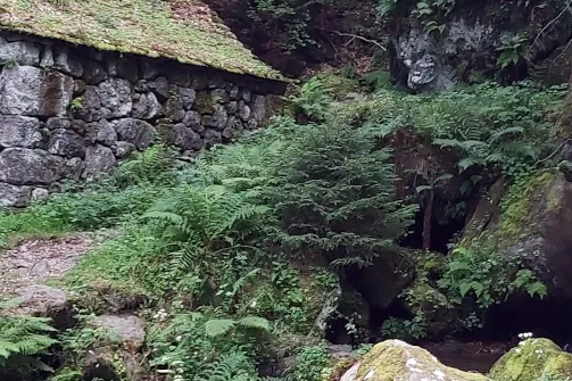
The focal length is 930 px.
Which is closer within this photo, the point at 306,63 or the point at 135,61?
the point at 135,61

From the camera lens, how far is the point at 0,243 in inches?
449

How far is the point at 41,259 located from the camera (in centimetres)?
1079

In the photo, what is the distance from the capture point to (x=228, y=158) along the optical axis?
518 inches

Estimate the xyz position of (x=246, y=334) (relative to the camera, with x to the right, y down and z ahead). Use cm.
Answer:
(-39, 142, 934)

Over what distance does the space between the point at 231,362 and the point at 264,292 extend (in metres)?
1.51

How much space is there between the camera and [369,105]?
1489cm

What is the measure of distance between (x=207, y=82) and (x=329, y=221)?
212 inches

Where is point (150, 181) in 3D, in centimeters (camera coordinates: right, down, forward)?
(-199, -14, 1390)

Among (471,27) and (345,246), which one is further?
(471,27)

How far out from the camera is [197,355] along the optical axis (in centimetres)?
889

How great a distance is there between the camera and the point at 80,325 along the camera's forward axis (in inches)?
356

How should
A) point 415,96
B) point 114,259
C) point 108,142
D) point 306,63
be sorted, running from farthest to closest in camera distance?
1. point 306,63
2. point 415,96
3. point 108,142
4. point 114,259

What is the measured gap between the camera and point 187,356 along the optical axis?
8.80 metres

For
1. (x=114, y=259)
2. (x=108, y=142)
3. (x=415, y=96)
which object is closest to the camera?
(x=114, y=259)

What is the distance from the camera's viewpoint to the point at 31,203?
13.0m

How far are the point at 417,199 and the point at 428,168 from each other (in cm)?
53

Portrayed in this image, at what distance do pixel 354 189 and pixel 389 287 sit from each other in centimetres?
133

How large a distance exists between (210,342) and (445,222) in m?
5.15

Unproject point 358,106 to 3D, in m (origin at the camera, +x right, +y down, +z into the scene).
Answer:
(1.18, -1.36, 14.95)

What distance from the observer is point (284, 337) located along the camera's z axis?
384 inches

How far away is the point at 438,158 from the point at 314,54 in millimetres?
7493
